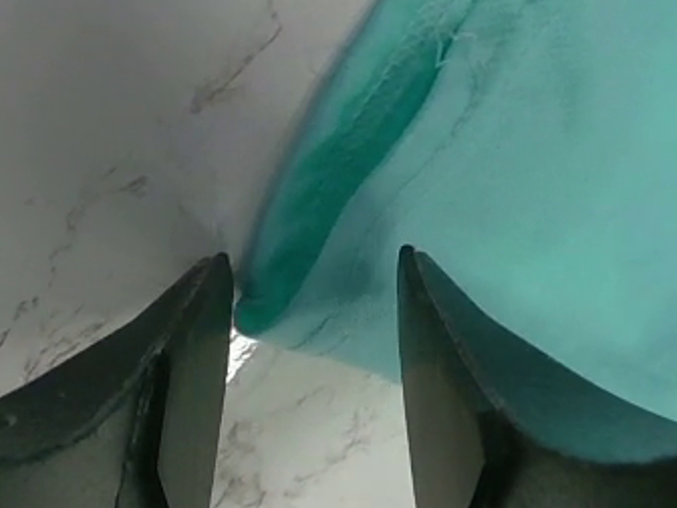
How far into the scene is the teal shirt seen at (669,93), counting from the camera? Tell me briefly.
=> 0.189 m or so.
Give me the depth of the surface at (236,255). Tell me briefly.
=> Roughly 0.152 m.
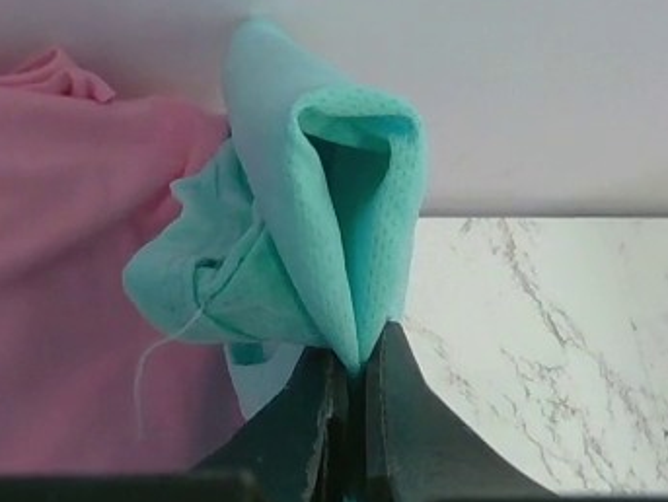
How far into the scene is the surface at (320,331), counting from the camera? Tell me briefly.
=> 0.128 m or so.
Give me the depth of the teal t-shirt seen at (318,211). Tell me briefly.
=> Roughly 0.120 m.
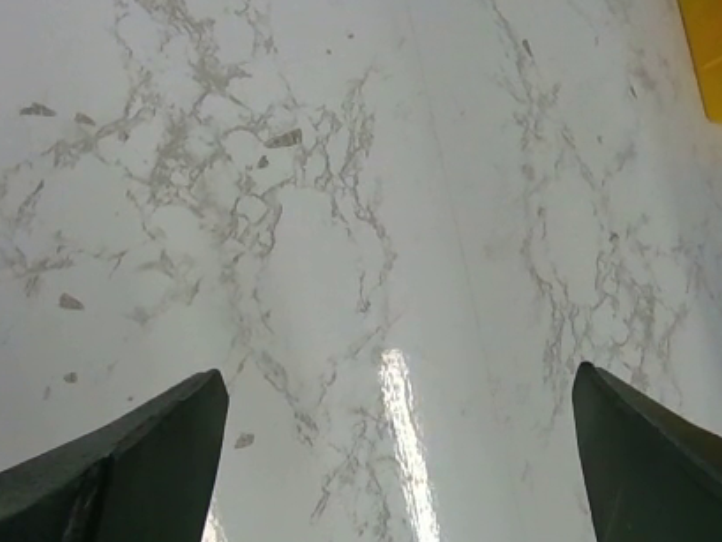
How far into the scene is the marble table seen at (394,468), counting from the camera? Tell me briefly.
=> 0.385 m or so.
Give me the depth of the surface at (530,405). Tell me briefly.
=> Roughly 0.449 m.
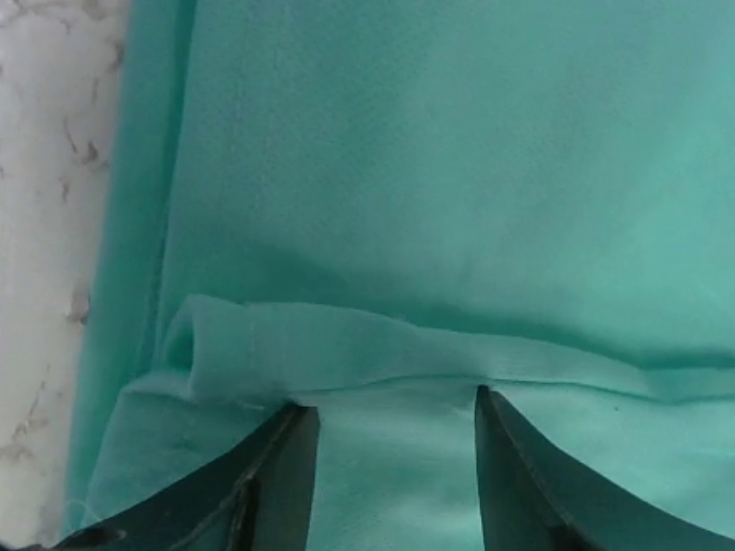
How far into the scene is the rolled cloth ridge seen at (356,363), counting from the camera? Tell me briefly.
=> 0.147 m or so.
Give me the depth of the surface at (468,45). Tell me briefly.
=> Roughly 0.128 m.
